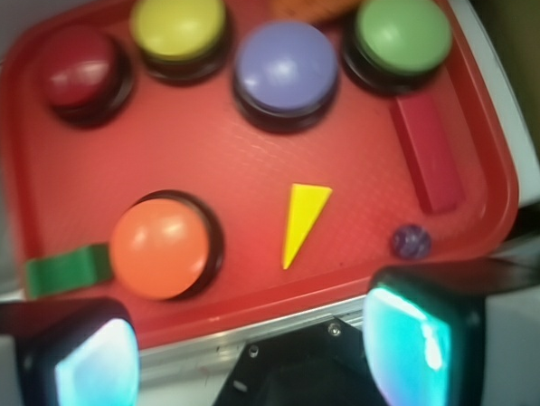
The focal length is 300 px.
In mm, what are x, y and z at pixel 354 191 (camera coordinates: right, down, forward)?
(67, -9, 242)

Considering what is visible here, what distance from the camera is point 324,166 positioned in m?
0.244

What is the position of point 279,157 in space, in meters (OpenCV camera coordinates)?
(0.008, -0.037, 0.245)

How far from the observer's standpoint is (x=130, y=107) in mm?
251

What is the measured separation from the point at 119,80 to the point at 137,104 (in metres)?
0.024

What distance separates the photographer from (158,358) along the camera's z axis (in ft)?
0.730

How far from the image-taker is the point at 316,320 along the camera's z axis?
0.217 metres

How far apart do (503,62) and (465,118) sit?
0.268ft

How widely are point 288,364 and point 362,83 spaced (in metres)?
0.223

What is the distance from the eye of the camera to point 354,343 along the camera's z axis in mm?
205

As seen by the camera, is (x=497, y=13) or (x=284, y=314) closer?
(x=284, y=314)

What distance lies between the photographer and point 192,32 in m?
0.223

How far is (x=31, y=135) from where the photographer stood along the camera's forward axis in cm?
24.9

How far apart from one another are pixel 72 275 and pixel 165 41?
19.4cm

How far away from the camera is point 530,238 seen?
244 mm

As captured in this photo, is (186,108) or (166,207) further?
(186,108)

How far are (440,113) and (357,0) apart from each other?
4.49 inches

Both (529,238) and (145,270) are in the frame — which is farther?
(529,238)

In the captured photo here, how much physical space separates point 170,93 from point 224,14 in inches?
3.07

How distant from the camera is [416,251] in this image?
0.217m

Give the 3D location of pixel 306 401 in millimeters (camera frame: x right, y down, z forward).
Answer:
(25, 133, 195)
